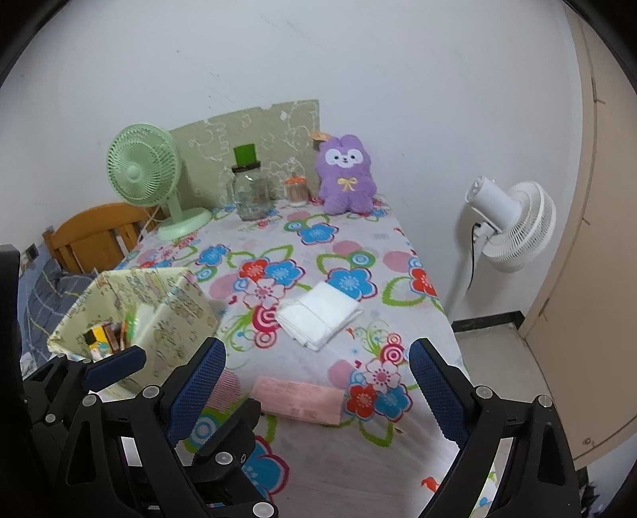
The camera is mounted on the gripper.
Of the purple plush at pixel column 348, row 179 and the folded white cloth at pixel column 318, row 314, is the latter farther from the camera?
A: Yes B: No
B

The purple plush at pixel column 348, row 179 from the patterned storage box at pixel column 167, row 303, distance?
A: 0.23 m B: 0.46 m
B

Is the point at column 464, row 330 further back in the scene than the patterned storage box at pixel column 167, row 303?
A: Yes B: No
A

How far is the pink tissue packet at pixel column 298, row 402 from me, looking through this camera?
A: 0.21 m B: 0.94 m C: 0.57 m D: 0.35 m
A

